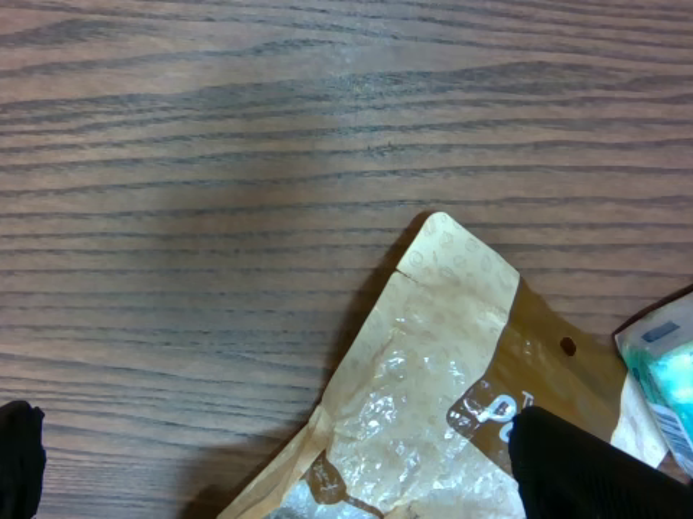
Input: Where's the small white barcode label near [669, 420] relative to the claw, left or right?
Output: right
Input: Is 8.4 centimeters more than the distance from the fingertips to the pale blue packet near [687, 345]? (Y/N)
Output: N
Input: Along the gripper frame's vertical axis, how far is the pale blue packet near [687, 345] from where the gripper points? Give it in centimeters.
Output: 2.5 centimeters down
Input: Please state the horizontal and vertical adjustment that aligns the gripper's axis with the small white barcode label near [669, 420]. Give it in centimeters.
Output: 14.7 centimeters to the right, 6.1 centimeters down
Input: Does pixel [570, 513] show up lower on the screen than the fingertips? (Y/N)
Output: Y
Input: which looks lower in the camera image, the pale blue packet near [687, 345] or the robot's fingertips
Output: the robot's fingertips
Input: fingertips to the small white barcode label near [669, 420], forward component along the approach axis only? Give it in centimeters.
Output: 6.6 centimeters
